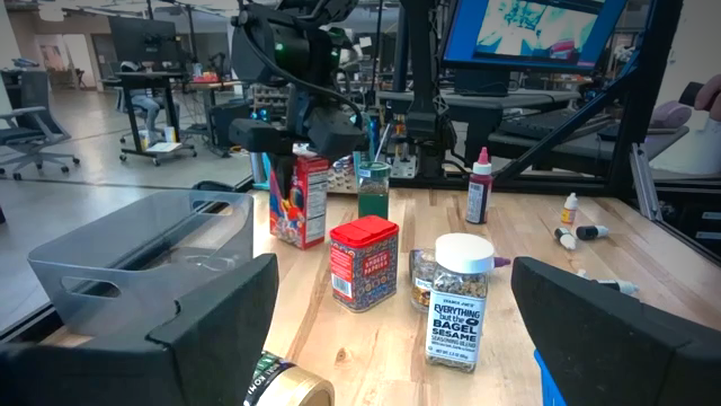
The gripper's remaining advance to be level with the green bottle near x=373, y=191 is 40.9 cm.
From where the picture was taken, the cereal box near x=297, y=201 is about 51.3 cm away.
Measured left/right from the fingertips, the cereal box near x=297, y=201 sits 10.4 cm to the left.
